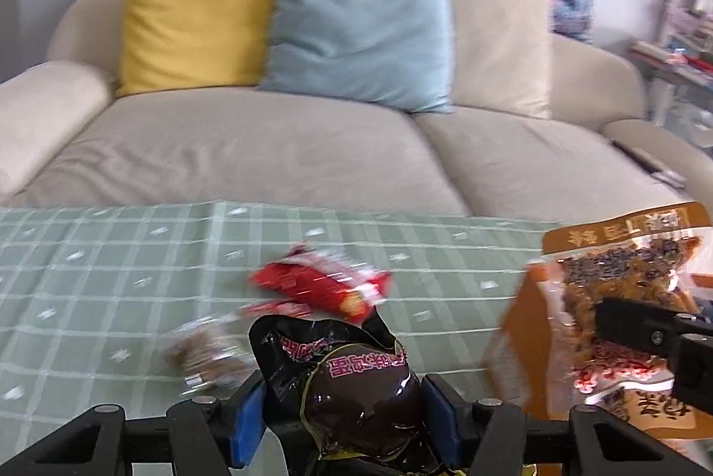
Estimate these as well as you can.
For which would a laser rangefinder at the camera measure a shorter light flight time: the red snack at (324,280) or the dark snack packet at (344,396)?
1: the red snack
2: the dark snack packet
2
If a function returns true when its first argument is farther from the camera, does `check(the dark snack packet at (344,396), the red snack at (324,280))` return true?
1: yes
2: no
2
